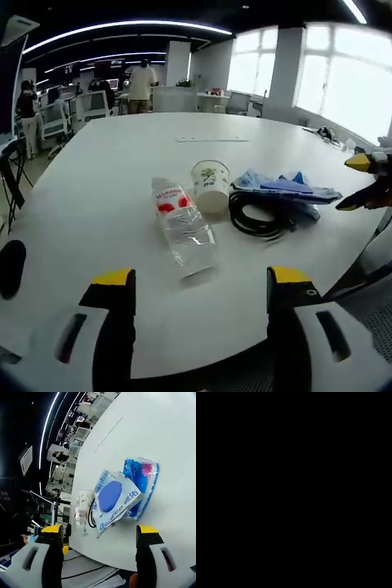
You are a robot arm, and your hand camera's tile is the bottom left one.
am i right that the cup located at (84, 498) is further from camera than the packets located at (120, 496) yep
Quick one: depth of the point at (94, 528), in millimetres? Roughly 306 mm from the viewpoint.
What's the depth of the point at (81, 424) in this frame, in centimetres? The point at (81, 424) sits about 214.2 cm away.
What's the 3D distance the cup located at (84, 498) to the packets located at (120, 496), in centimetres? Somewhere around 19.4 cm.
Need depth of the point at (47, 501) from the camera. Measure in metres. Roughly 0.629 m.
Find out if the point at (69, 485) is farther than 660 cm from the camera nope
